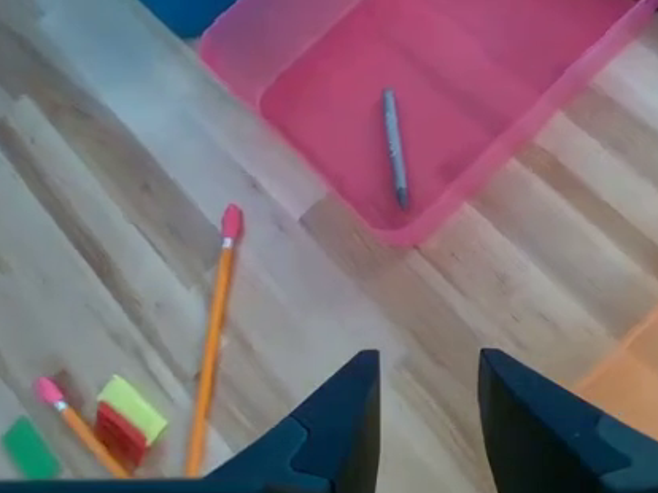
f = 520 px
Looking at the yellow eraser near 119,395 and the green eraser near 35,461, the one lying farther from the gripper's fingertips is the green eraser.
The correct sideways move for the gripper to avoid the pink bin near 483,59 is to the left.
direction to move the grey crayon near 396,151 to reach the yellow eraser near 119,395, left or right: left
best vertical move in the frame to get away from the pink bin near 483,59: down
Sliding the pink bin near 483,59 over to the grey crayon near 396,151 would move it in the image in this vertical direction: down.
